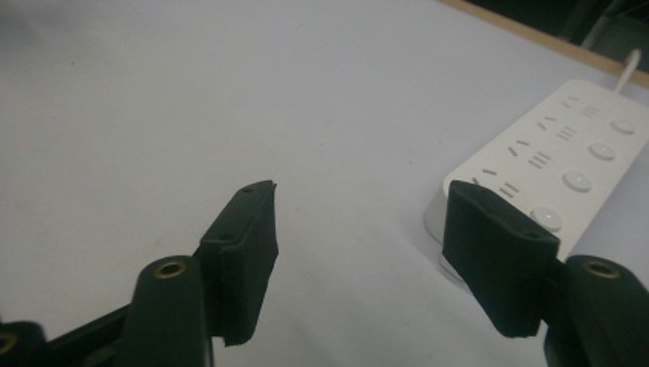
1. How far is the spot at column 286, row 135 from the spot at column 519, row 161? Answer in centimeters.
about 14.8 centimeters
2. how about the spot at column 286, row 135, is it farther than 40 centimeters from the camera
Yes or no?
no
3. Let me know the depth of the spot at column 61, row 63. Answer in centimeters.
about 27.0 centimeters
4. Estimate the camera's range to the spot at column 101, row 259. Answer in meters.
about 0.163 meters
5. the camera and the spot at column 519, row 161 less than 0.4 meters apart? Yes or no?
yes
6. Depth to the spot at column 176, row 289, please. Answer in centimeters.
about 6.0 centimeters
